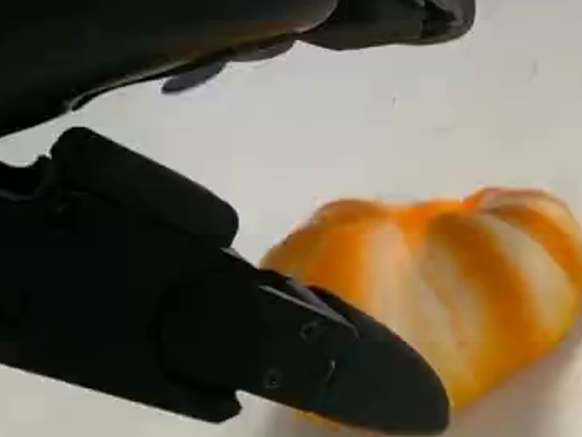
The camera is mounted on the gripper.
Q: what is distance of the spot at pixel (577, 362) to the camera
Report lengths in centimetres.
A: 18.9 centimetres
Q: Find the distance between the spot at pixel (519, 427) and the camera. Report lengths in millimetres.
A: 181 millimetres
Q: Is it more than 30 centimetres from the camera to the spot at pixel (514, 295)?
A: no
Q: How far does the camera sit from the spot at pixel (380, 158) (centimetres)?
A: 32.2 centimetres
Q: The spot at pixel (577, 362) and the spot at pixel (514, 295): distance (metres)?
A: 0.029 metres
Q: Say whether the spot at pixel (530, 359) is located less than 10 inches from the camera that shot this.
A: yes
